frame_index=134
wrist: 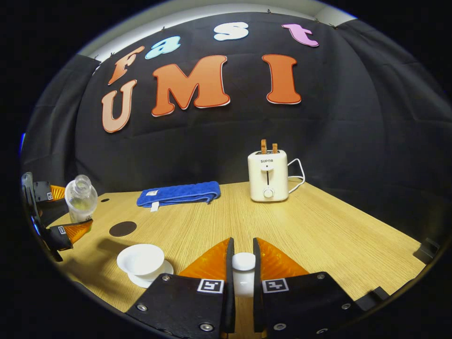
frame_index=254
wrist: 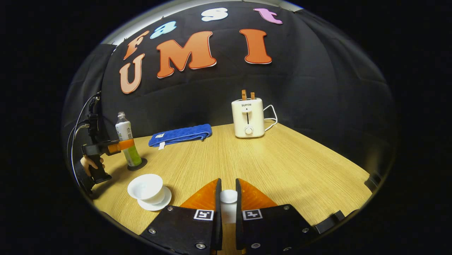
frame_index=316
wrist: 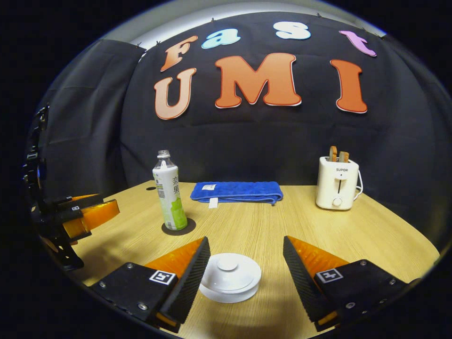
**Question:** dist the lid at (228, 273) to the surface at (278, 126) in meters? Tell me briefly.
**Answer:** 0.618 metres

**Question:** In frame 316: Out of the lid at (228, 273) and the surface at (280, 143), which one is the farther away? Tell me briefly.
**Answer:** The surface at (280, 143) lies farther out.

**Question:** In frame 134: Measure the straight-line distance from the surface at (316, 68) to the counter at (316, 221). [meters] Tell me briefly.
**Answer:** Approximately 0.786 metres.

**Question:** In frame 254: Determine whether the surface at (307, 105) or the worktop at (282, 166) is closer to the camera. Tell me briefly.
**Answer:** The worktop at (282, 166) is in front.

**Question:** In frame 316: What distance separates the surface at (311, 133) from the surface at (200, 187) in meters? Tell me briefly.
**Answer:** Somewhere around 0.540 metres.

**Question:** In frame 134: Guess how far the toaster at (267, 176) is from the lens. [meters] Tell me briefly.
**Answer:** The toaster at (267, 176) sits about 0.436 metres away.

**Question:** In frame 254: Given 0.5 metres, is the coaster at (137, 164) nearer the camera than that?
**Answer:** yes

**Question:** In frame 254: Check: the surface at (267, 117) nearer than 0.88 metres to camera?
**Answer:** yes

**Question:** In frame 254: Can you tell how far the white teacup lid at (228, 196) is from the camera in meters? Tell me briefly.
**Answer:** About 0.102 metres from the camera.

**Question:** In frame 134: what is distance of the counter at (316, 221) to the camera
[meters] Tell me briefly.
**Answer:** Somewhere near 0.287 metres.

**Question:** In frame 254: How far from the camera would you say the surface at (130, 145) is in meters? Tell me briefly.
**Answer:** Somewhere near 0.271 metres.

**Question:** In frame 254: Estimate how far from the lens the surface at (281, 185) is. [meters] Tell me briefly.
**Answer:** The depth is 0.176 metres.

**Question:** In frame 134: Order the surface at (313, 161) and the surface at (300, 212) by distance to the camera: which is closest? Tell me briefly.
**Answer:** That would be the surface at (300, 212).

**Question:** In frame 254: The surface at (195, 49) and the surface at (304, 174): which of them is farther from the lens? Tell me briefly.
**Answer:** I think the surface at (195, 49).

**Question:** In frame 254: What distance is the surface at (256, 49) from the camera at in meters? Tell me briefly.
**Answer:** Depth: 0.490 metres.

